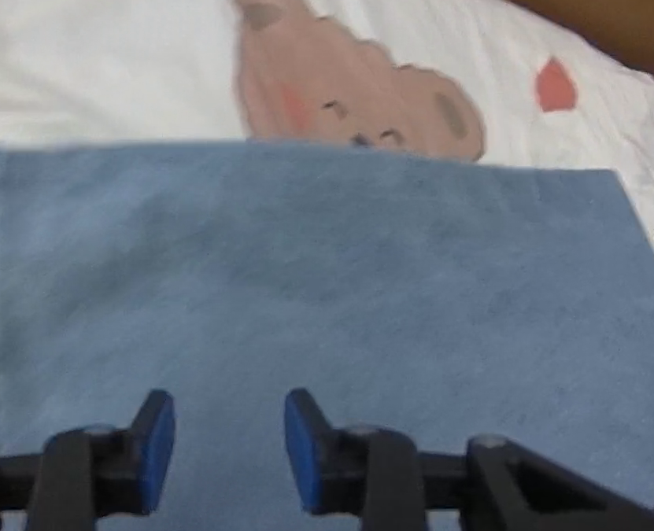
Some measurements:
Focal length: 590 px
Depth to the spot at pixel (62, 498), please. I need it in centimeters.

6.9 cm

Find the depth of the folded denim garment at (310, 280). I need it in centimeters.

26.0 cm

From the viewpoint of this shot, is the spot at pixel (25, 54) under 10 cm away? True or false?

false

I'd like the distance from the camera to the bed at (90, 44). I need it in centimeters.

29.2 cm

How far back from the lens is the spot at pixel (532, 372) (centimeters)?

32.8 cm

